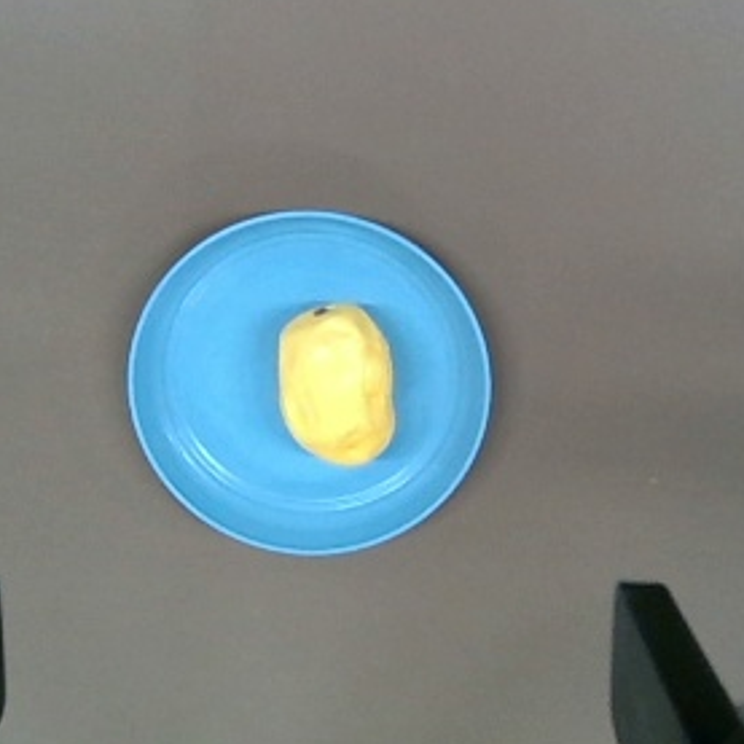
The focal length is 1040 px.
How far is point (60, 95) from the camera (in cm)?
56.4
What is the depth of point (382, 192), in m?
0.572
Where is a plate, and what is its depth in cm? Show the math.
Location: (202, 363)
Endpoints: (130, 384), (490, 384)
Span in pixels = 490 − 130 = 360 px
Actual span ≈ 20.0 cm
Distance = focal length × actual span / span in pixels = 1040 × 20.0 / 360 = 57.8 cm
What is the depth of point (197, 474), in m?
0.594
